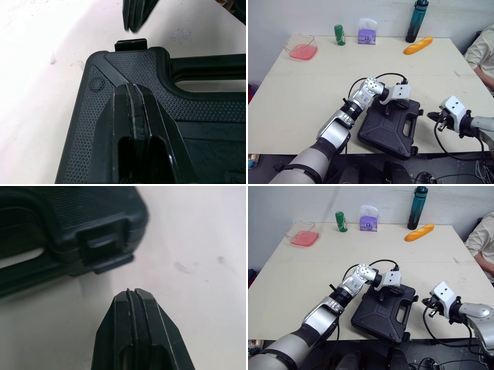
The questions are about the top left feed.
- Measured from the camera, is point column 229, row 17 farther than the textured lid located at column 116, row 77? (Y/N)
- Y
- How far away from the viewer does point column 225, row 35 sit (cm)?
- It's 19.3 centimetres away.
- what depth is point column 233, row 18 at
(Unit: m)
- Somewhere near 0.204 metres.
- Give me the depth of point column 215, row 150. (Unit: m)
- I'd say 0.084 metres.
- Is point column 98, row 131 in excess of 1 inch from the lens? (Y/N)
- Y
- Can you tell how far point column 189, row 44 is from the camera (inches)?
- The camera is 7.8 inches from point column 189, row 44.
